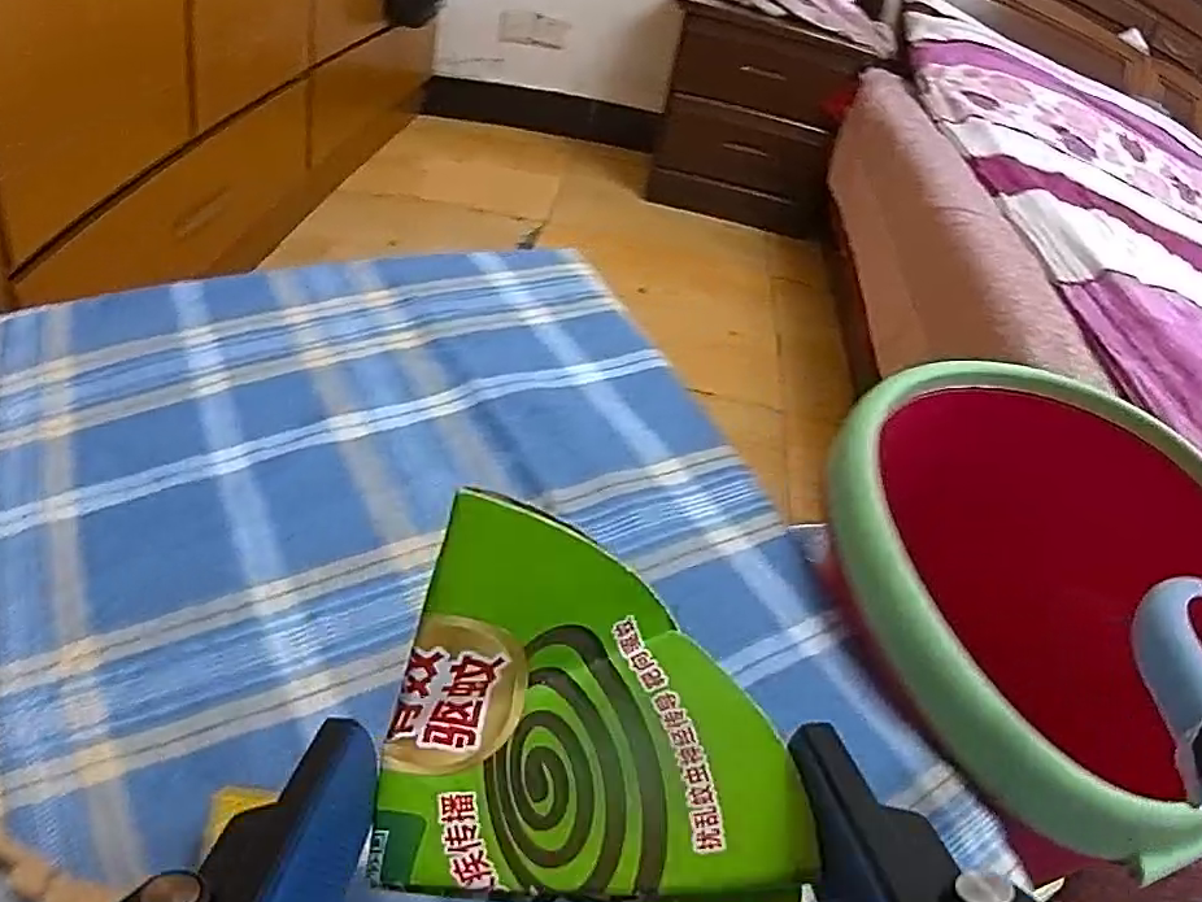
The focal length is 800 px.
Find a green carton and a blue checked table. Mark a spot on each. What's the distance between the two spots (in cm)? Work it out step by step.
Green carton: at (586, 749), depth ~ 11.4 cm
Blue checked table: at (14, 502), depth ~ 23.5 cm
Gap in the image plane ~ 21.1 cm
Depth gap = 23.5 - 11.4 = 12.1 cm
Distance = sqrt(gap in the image plane**2 + depth gap**2) = sqrt(21.1**2 + 12.1**2) = 24.3 cm
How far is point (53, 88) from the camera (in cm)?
61.8
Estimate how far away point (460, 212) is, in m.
1.61
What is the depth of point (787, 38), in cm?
145.3
